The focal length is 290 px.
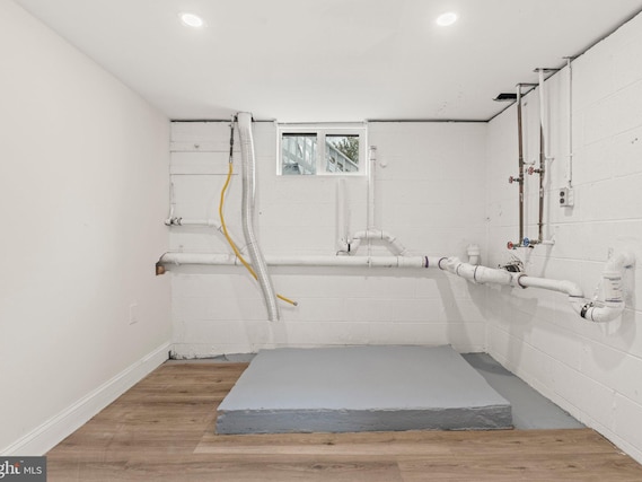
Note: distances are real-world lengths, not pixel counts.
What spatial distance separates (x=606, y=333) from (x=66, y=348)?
3.05 metres

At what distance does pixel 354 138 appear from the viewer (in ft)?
9.51

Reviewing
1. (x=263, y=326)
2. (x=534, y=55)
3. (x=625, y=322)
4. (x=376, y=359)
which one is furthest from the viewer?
(x=263, y=326)

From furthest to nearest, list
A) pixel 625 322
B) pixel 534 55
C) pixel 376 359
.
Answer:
pixel 376 359 > pixel 534 55 > pixel 625 322

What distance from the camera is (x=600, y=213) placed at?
157 centimetres

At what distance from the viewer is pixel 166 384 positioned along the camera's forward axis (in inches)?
89.8

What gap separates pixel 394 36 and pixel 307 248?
1.79 meters

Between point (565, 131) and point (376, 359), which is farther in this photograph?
point (376, 359)

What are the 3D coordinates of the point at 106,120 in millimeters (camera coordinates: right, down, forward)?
(-1472, -833, 2018)

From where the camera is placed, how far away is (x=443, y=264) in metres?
2.52

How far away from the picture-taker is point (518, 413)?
181 centimetres

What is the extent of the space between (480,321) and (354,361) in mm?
1334

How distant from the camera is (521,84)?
2034mm

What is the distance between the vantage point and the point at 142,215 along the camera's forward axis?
2.41 m

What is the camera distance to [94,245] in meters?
1.92

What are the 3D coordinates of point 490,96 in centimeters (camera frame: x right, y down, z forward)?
(136, -116, 225)

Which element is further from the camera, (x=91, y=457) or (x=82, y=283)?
(x=82, y=283)

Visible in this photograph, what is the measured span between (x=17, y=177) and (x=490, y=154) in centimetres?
335

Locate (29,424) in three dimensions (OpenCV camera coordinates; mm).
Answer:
(-1470, 931, 1495)

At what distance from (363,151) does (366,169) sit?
19 cm

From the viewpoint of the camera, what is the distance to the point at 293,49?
1.71 metres

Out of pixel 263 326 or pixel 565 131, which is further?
pixel 263 326

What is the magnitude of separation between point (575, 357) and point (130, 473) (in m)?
2.57
